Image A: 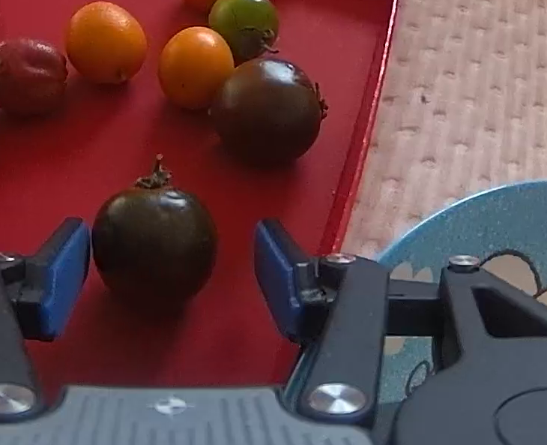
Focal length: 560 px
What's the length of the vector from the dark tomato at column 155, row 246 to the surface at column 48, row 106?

10.1 centimetres

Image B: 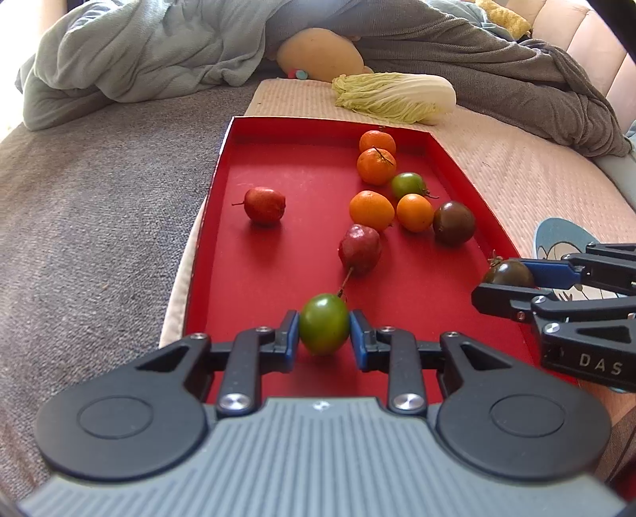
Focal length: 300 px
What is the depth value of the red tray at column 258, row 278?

19.6 centimetres

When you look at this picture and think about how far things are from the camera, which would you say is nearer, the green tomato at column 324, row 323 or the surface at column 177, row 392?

The surface at column 177, row 392

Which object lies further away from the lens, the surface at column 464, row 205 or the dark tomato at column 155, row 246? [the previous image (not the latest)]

The surface at column 464, row 205

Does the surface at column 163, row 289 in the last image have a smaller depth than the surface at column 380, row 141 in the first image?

Yes

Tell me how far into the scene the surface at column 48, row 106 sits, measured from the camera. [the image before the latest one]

20.4 centimetres

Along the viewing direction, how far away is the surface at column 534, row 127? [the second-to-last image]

22.7 centimetres

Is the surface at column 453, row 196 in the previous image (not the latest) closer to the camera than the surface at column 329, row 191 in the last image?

Yes

